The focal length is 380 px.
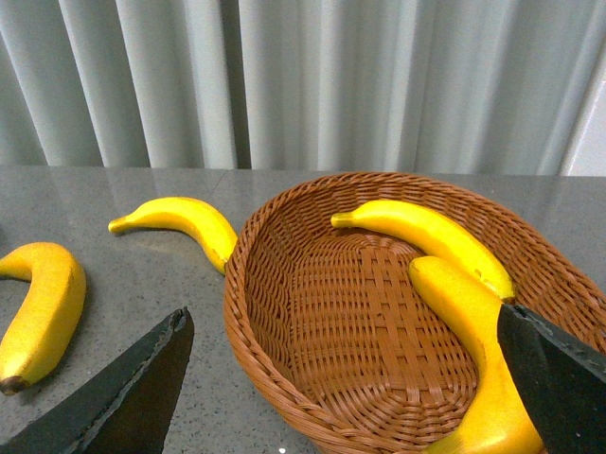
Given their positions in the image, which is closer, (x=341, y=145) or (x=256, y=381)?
(x=256, y=381)

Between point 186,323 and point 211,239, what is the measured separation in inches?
11.45

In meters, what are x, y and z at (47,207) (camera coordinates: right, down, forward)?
(-0.351, -0.033, 0.513)

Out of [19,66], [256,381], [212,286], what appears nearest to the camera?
[256,381]

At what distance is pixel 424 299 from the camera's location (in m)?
0.32

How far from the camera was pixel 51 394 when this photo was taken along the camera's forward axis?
259 millimetres

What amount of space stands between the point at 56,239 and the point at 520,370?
489 millimetres

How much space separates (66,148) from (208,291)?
48.3cm

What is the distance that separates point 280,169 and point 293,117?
0.09 m

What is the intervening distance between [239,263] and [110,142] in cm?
47.9

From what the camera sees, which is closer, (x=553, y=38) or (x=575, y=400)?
(x=575, y=400)

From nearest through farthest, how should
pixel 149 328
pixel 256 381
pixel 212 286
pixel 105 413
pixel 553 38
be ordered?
1. pixel 105 413
2. pixel 256 381
3. pixel 149 328
4. pixel 212 286
5. pixel 553 38

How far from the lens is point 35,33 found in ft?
1.83

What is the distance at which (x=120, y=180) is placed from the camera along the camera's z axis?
595mm

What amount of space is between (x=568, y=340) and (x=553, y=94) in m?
0.63

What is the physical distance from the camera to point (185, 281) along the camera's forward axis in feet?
1.21

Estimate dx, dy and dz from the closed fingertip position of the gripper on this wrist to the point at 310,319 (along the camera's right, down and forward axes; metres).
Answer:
(-0.002, 0.049, 0.207)

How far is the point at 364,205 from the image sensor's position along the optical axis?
0.41 meters

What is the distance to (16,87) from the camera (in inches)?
23.98

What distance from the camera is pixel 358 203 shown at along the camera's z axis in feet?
1.42

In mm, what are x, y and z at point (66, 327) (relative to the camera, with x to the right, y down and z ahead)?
(-185, 75, 292)

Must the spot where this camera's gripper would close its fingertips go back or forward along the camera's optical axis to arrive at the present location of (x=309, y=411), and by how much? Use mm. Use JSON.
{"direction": "forward", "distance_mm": 75}

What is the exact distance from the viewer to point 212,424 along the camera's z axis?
24.1cm

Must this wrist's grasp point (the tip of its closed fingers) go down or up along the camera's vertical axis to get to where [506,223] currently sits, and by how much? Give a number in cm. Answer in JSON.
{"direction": "up", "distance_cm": 3.0}

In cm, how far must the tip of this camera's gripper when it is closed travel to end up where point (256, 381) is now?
11.5

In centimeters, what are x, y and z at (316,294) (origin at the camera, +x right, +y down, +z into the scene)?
(1.2, 5.6, 33.5)
